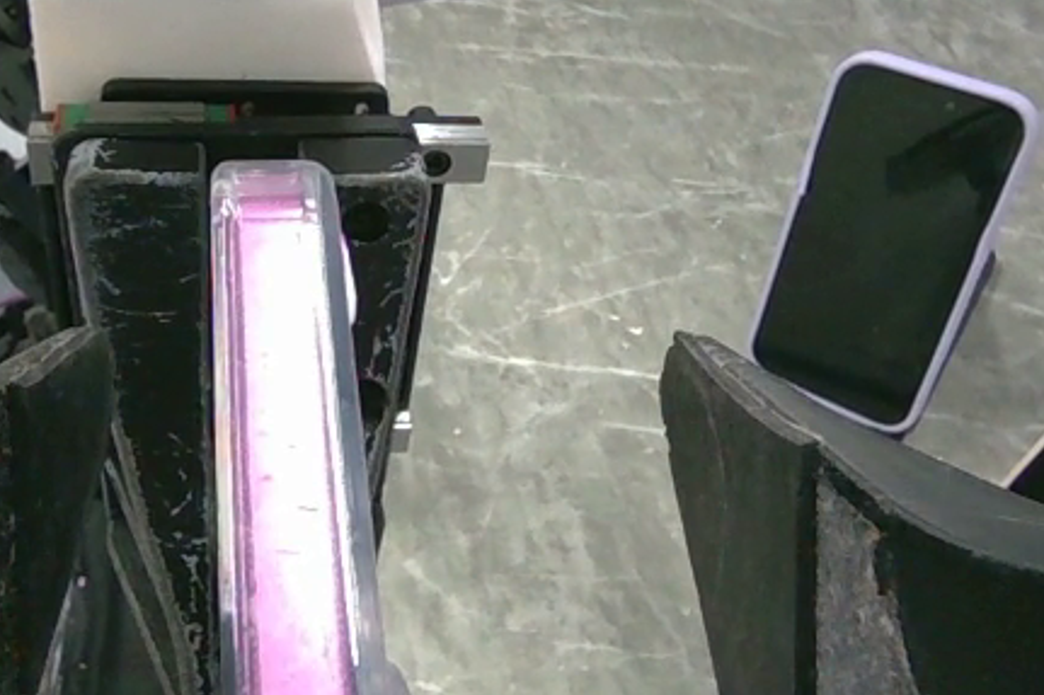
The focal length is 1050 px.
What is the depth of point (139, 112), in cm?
17.4
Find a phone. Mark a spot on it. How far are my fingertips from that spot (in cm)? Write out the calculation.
Where the fingertips would meet: pixel (387, 357), depth ≈ 14.9 cm
Phone: pixel (926, 134), depth ≈ 39.4 cm
Ahead = object depth − fingertip depth = 39.4 − 14.9 = 24.5 cm
Right of the fingertips ≈ 19.3 cm
Down from the fingertips ≈ -5.3 cm
Total distance = √(ahead² + right² + down²) = √(24.5² + 19.3² + (-5.3)²) = 31.6 cm
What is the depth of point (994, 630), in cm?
6.4
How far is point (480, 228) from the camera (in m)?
0.588
